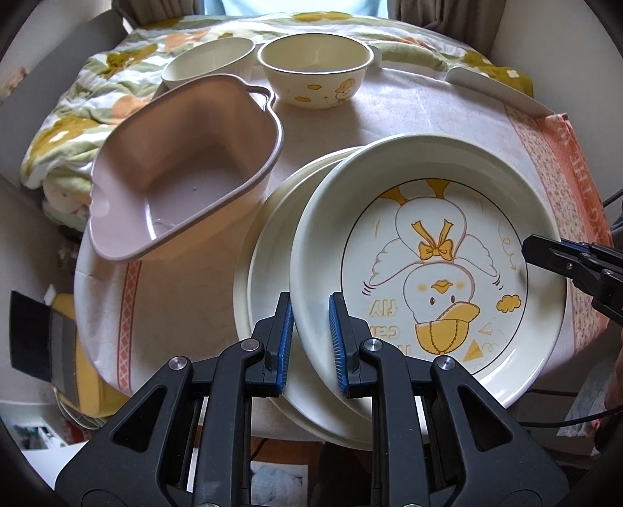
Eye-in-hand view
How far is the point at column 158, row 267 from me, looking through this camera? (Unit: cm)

16.9 cm

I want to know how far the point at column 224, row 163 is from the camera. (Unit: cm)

20.6 cm

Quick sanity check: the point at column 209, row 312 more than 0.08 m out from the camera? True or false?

true

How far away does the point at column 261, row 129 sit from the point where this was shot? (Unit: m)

0.159 m

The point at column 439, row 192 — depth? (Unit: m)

0.149 m

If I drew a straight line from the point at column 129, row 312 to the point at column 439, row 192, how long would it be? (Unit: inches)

10.3 in

